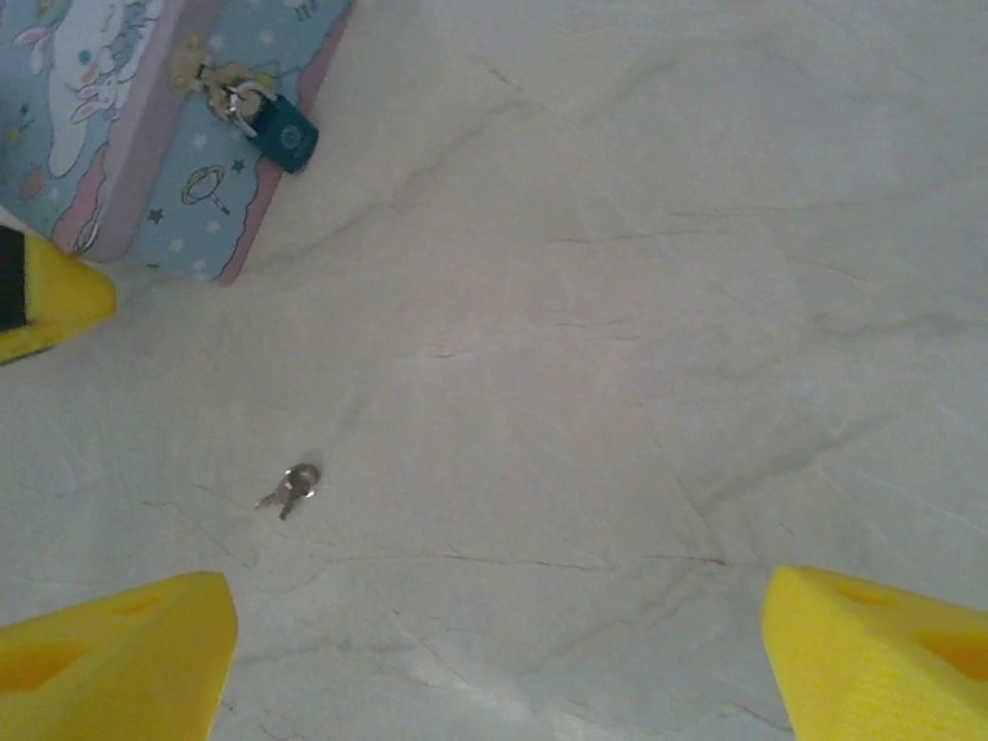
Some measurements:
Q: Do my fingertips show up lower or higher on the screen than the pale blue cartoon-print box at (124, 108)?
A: lower
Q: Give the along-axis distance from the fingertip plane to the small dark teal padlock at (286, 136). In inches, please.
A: 8.8 in
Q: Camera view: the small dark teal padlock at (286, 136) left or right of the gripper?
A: left
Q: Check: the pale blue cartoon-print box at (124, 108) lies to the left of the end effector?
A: yes
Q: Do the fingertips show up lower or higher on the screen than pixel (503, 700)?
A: higher
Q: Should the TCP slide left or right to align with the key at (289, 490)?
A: left
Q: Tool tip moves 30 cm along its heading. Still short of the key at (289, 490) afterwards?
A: no
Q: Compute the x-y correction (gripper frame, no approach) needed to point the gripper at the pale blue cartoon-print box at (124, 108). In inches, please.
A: 5.5 in left, 2.4 in up
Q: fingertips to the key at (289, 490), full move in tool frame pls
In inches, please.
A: 3.6 in left, 3.7 in down, 6.0 in forward
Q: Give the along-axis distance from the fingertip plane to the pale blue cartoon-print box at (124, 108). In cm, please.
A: 18.1 cm
